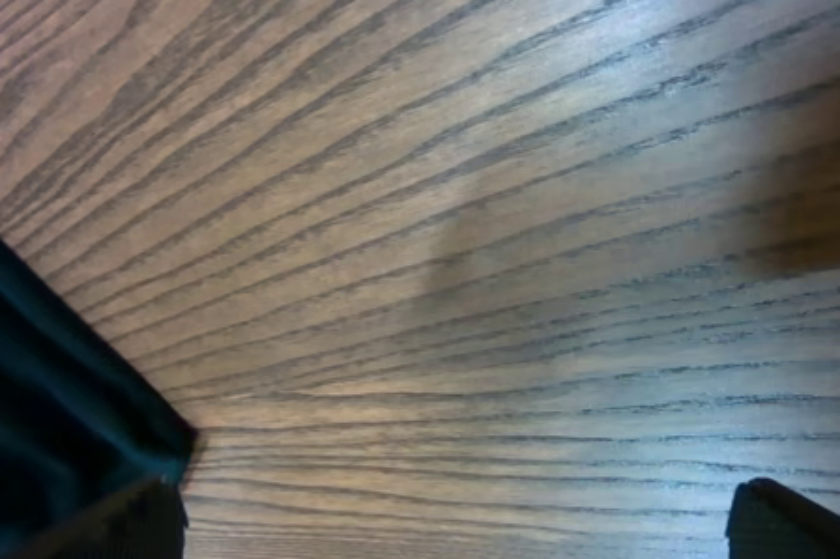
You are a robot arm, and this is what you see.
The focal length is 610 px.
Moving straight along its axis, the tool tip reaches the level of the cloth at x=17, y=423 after 9.9 cm.
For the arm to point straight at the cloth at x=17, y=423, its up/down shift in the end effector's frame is 6.0 cm down.
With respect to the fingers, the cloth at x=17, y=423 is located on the left.
